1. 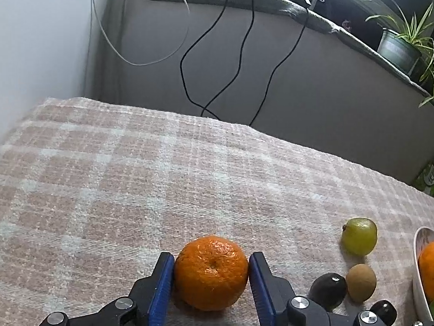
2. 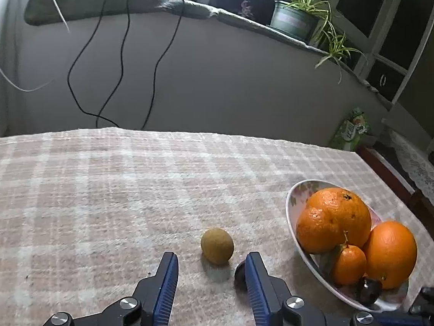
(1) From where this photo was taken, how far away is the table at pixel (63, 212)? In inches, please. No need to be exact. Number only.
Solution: 7
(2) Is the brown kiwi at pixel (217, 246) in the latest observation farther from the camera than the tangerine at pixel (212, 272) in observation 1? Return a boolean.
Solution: true
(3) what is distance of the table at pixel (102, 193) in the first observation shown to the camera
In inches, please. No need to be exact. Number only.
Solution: 6
